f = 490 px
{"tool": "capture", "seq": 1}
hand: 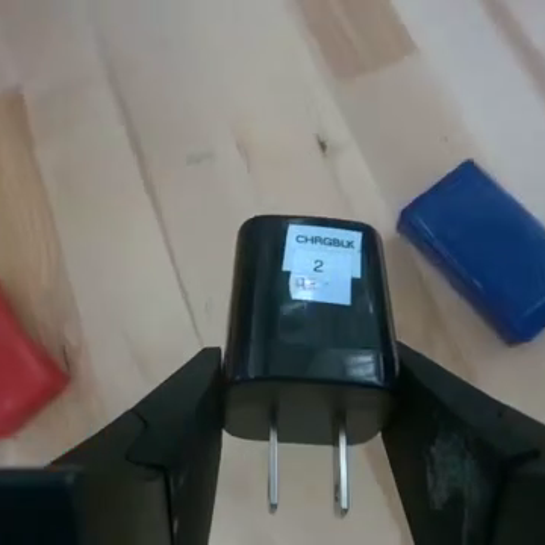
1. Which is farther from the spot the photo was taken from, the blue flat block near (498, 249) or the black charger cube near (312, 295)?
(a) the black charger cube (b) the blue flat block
(b)
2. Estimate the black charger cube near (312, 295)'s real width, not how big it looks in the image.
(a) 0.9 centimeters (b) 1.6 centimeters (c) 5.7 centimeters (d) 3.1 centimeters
(d)
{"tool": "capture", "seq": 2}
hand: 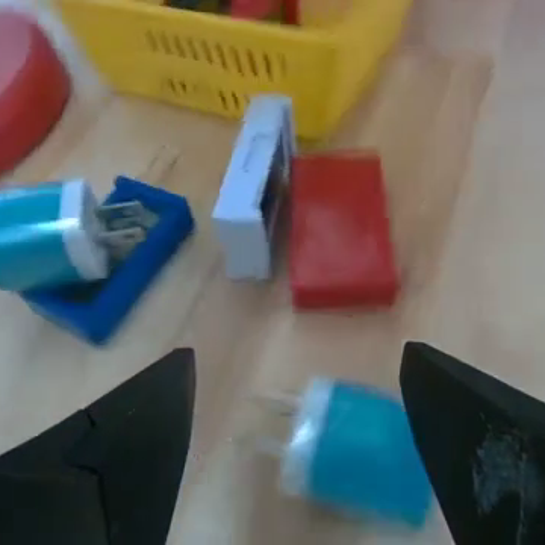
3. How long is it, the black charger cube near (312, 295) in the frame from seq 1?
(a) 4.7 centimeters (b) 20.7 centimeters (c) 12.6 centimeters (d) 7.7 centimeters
(a)
